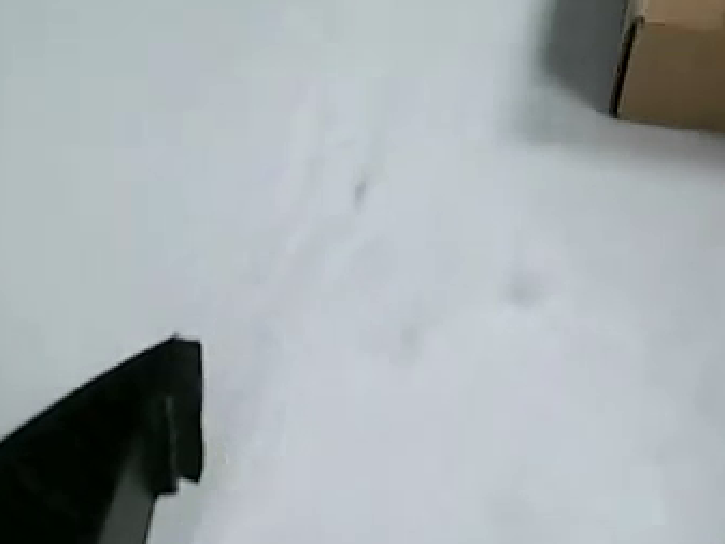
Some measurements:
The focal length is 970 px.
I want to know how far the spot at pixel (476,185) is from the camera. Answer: 36.5 cm
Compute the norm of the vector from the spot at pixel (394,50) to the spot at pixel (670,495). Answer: 21.2 cm
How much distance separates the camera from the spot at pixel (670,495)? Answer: 29.3 cm
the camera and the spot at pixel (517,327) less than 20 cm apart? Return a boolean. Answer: False
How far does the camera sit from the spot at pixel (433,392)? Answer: 31.3 cm
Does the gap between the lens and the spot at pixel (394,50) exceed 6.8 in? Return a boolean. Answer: True
